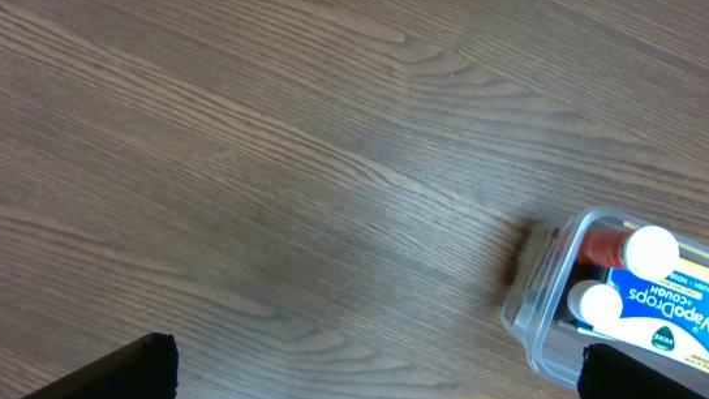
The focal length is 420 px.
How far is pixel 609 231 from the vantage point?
28.9 centimetres

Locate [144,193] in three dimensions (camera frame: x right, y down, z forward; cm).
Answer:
(-18.8, -0.5, 38.9)

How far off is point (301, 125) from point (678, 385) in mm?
354

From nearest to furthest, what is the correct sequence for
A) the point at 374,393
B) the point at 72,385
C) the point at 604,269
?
the point at 72,385
the point at 604,269
the point at 374,393

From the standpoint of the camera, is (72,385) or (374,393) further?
(374,393)

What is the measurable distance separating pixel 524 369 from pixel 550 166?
0.637ft

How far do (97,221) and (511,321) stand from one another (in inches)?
14.79

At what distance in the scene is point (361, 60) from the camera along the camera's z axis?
39.5 cm

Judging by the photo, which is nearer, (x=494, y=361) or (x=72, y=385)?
(x=72, y=385)

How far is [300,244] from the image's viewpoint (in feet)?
1.276

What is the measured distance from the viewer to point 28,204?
1.275ft

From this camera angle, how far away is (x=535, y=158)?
0.393m

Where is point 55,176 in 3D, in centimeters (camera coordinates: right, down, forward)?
(-26.6, -2.0, 38.9)

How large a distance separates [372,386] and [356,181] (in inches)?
7.43

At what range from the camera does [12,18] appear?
39.4 centimetres

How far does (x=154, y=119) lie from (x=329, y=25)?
180mm

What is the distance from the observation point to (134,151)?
391 millimetres

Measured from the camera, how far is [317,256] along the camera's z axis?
15.30 inches

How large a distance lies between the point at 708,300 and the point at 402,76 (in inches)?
12.54

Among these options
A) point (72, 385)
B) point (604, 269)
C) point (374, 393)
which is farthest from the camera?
point (374, 393)

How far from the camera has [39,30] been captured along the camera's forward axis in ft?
1.293

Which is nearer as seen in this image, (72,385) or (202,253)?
(72,385)

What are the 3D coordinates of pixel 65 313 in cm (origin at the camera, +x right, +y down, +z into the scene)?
(-25.6, 10.2, 38.5)
